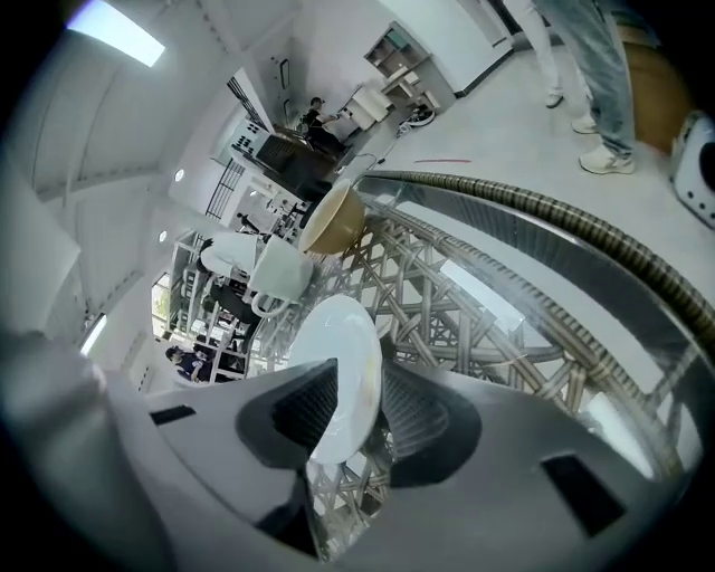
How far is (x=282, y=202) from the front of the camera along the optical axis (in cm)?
415.6

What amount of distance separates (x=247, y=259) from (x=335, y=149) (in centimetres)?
348.3

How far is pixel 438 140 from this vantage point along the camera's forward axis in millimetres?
1406

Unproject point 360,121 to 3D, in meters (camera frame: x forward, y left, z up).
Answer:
(2.894, 0.014, 3.436)

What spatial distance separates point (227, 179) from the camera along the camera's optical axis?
6.005m

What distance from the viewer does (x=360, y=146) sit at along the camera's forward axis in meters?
2.568

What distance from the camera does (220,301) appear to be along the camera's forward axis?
1946mm

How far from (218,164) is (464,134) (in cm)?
974.5

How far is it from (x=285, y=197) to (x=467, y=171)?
14.586 ft

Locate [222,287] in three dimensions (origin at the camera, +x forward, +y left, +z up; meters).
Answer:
(1.836, 1.784, -0.113)

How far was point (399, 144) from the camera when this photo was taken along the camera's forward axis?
2.090 metres

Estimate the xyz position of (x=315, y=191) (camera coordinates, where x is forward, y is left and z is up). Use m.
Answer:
(1.710, 0.498, 0.961)

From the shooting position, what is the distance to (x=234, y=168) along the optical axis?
5942mm

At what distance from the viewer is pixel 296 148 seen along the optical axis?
482.2 centimetres

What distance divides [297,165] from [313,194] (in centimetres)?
40.4

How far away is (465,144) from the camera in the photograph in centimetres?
107.4

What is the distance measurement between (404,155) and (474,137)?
0.929m
